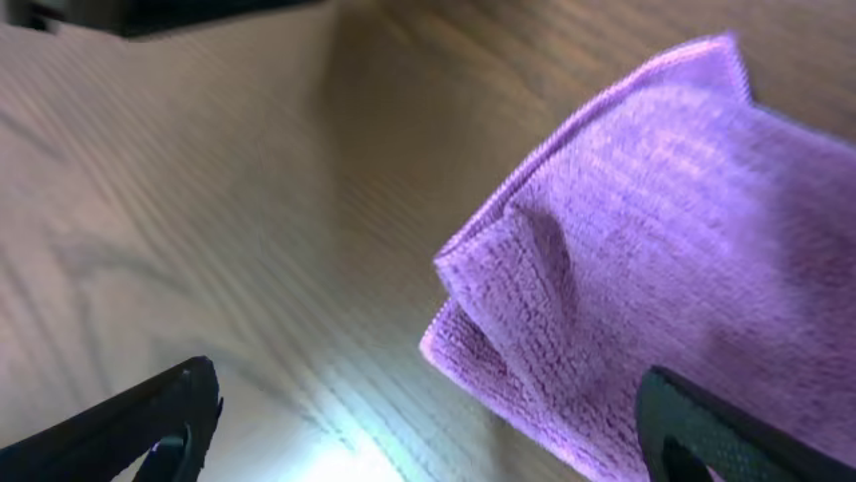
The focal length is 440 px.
sideways move to the cloth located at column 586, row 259 ... 6.5 centimeters to the right
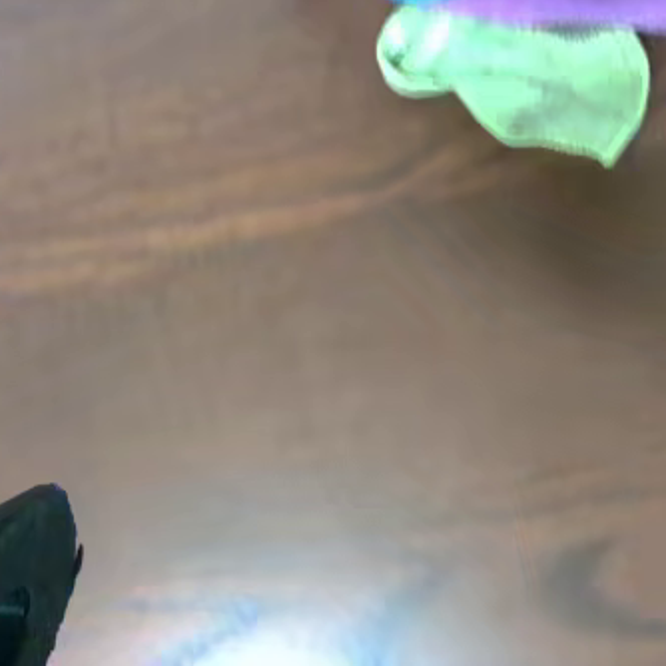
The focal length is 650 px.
sideways move to the green cloth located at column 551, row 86 ... 8.2 centimeters to the right
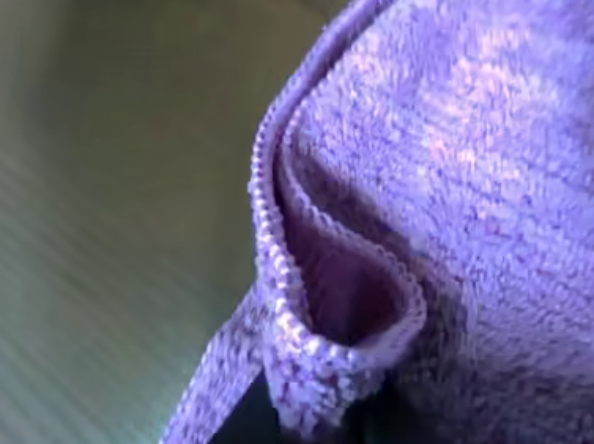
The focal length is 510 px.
sideways move to the cloth located at column 541, row 181 ... 5.3 centimeters to the right
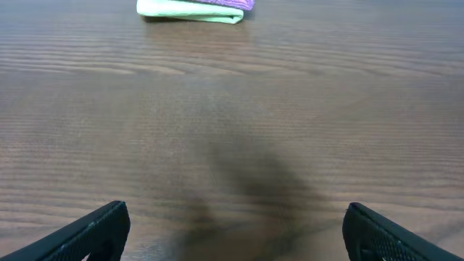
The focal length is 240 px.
sideways move to the green cloth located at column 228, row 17 ... 0.9 centimeters to the left
